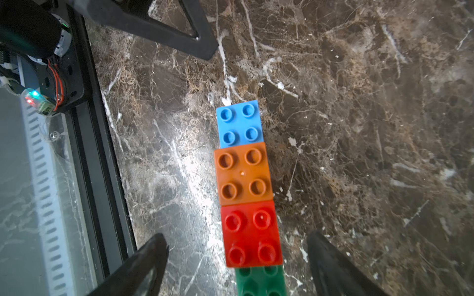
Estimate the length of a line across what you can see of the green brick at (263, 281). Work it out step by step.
True size: about 2.9 cm
Opposite edges: (236, 283), (284, 280)
Apparent size = sqrt((284 - 236)^2 + (283 - 280)^2) = 48 px
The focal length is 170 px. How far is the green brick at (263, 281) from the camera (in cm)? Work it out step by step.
Depth = focal length * true size / apparent size = 170 * 2.9 / 48 = 10.3 cm
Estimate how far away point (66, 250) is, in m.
0.212
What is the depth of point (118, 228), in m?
0.210
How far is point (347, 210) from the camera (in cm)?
17.3
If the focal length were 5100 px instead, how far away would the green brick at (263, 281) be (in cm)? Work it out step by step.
Depth = focal length * true size / apparent size = 5100 * 2.9 / 48 = 308.1 cm
